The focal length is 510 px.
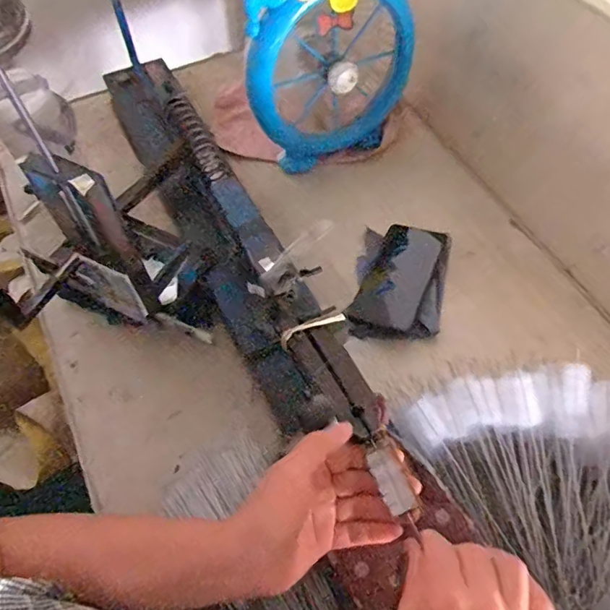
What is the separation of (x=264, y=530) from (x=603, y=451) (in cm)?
29.4

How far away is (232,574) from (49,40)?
1207 mm

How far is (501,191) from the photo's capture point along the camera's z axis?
71.2 cm

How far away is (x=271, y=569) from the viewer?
0.34 metres

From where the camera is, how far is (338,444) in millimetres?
363

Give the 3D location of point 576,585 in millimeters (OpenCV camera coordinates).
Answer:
(230, 238, 436)

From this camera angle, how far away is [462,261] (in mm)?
684

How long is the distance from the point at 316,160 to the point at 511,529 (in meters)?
0.54

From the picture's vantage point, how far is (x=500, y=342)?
622 mm

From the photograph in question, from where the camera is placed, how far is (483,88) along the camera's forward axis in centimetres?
69.5

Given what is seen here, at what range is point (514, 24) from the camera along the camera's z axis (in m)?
0.63

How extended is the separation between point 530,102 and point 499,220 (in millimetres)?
152

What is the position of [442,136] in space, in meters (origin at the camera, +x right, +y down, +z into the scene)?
(0.202, -0.247, 0.755)

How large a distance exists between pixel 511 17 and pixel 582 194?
0.24 metres

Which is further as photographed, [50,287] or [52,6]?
[52,6]

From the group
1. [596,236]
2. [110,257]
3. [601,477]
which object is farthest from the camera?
[596,236]

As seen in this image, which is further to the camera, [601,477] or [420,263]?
[420,263]

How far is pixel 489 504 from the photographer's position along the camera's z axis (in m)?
0.48

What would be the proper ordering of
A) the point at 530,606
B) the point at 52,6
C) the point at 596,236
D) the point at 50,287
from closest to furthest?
the point at 530,606 → the point at 50,287 → the point at 596,236 → the point at 52,6

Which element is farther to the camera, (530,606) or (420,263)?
(420,263)

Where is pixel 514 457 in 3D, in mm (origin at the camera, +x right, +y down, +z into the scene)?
(190, 139, 468)

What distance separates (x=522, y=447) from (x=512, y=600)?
19.3 cm

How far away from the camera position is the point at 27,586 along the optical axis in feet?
0.95
